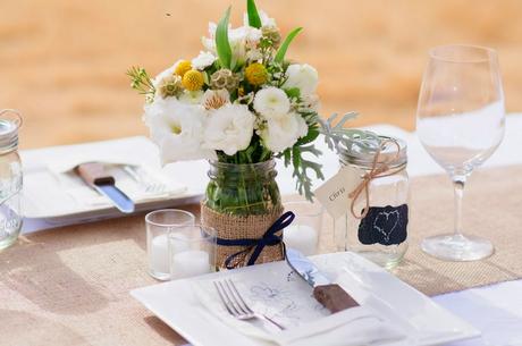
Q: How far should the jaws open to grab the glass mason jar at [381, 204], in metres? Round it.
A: 0.06 m.
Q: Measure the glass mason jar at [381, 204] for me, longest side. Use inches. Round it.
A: 5 in.
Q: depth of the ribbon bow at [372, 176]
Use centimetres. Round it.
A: 161 cm.
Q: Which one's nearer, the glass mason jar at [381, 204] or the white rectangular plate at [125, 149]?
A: The glass mason jar.
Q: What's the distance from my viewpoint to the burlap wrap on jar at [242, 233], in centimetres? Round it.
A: 157 cm.
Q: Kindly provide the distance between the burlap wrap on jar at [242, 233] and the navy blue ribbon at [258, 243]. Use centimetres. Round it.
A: 2 cm.
